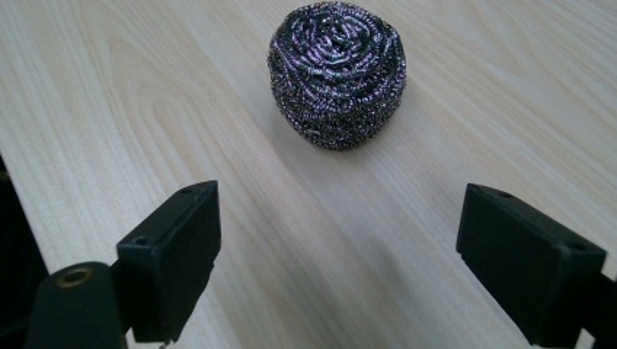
### how far away is the point at 181,154 from the camera in this shot
Measure in m.
0.148

### how far away is the point at 437,135 from the camera in this shot
Measure in m.
0.154

### how far away is the point at 202,38 from the camera in this shot
Measure in m.
0.173

### how far away is the point at 34,179 from the camera in this shot
Measure in m.
0.141

### how far away is the point at 194,73 from the camera in this shot
Measure in m.
0.164

### how far away is the point at 56,221 from the camera in this shot
Measure in m.
0.135

### Work out how far the point at 467,83 is from the camera's viewpoint. Measure in m.
0.166

### distance from the point at 202,38 to the point at 34,179? Measure in m.
0.106

